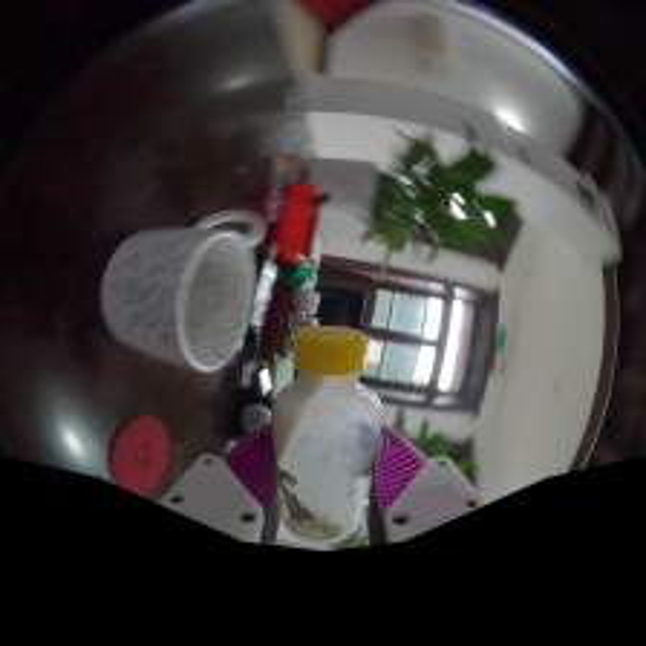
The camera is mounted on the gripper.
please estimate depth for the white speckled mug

Approx. 10.3cm

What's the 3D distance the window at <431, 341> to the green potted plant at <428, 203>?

Approx. 338.6cm

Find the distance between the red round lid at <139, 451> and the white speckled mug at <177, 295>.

Approx. 16.5cm

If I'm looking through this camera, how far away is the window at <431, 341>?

Approx. 350.9cm

